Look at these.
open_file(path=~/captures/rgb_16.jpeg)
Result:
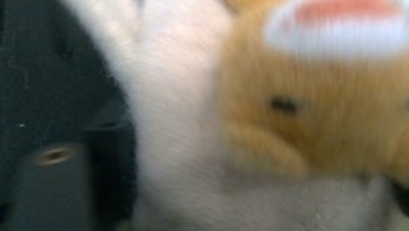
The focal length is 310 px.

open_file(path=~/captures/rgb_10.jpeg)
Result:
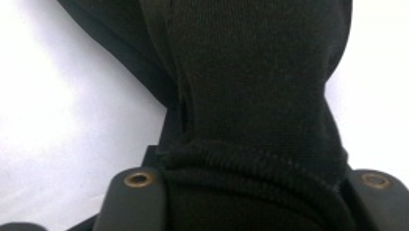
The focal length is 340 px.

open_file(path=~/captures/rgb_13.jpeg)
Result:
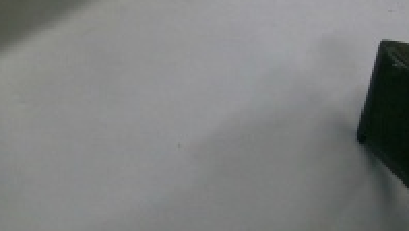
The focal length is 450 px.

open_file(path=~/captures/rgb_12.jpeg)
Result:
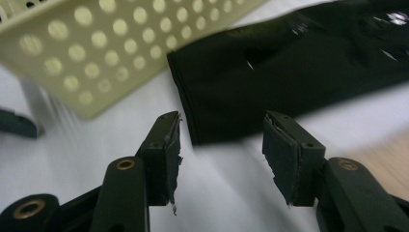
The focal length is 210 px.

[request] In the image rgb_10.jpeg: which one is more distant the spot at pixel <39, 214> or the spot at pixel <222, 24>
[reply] the spot at pixel <39, 214>
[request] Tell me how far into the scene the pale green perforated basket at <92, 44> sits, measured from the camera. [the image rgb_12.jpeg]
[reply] 12.6 cm
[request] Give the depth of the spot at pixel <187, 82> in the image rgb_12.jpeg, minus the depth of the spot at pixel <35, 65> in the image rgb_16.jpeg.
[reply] 3.9 cm
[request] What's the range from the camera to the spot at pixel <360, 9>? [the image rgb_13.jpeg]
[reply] 11.8 cm
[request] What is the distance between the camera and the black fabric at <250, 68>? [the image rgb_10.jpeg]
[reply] 7.2 cm
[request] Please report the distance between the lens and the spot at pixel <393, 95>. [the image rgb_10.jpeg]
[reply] 12.4 cm
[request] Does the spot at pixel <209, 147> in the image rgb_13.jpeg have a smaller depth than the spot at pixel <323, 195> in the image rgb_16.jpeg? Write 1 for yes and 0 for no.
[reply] 0
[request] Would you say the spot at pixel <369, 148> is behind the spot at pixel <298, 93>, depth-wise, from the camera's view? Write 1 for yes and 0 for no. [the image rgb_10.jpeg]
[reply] 1
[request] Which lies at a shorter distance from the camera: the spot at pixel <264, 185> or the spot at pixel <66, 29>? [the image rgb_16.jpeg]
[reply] the spot at pixel <264, 185>
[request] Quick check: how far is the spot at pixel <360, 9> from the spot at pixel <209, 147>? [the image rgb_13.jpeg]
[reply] 5.3 cm
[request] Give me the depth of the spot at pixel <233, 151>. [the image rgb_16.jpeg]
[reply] 7.4 cm
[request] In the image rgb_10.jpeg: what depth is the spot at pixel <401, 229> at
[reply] 6.0 cm
